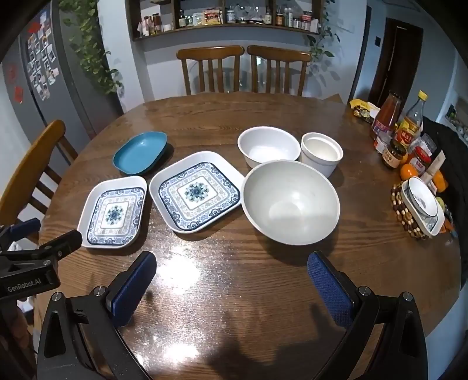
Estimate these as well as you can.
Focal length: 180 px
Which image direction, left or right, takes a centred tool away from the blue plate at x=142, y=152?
right

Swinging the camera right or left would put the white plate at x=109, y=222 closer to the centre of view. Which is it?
left

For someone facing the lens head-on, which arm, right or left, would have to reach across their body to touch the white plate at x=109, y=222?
left

